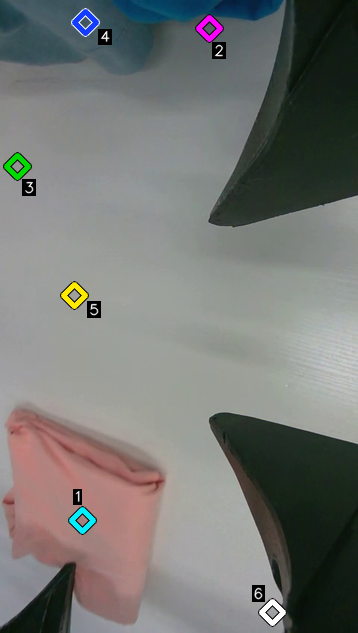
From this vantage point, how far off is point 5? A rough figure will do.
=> 350 mm
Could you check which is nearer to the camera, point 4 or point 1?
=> point 4
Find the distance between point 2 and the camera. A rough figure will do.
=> 240 mm
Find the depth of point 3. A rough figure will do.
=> 338 mm
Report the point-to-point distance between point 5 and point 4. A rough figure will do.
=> 227 mm
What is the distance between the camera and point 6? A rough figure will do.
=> 345 mm
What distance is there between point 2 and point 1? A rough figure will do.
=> 501 mm
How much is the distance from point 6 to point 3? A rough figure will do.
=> 551 mm
